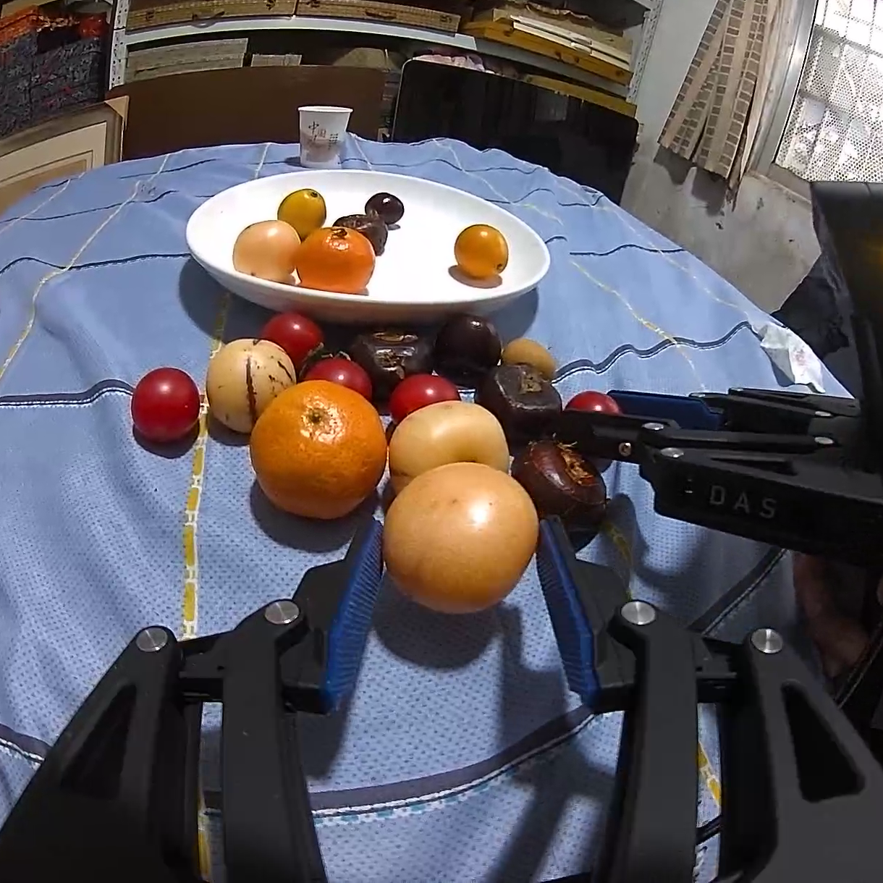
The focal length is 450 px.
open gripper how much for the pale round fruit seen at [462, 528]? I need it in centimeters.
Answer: 3.9
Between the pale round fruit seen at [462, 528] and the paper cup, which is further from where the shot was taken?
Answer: paper cup
